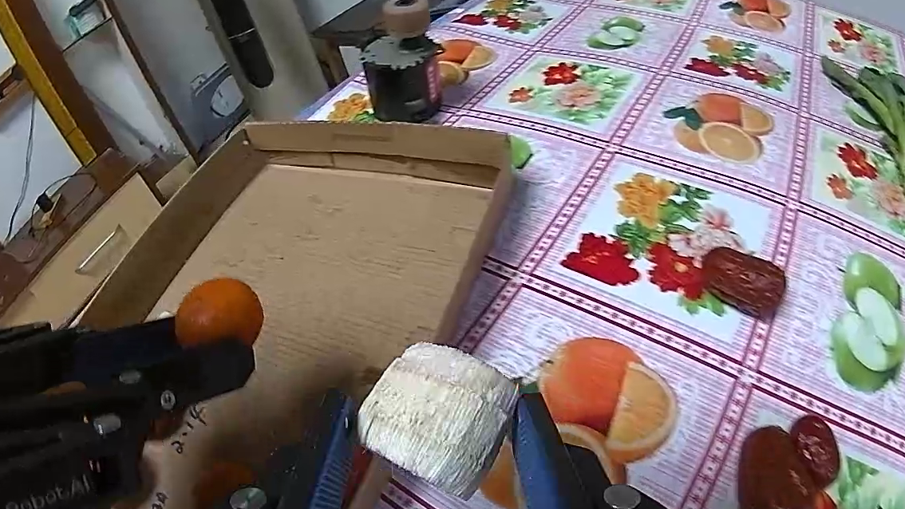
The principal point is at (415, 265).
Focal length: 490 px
Hey, could you tell me where the white chunk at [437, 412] sits relative to the gripper camera? Give me x, y, z in cm, with the axes defined as x right, y down, z forward. -> (0.2, 2.9, 10.6)
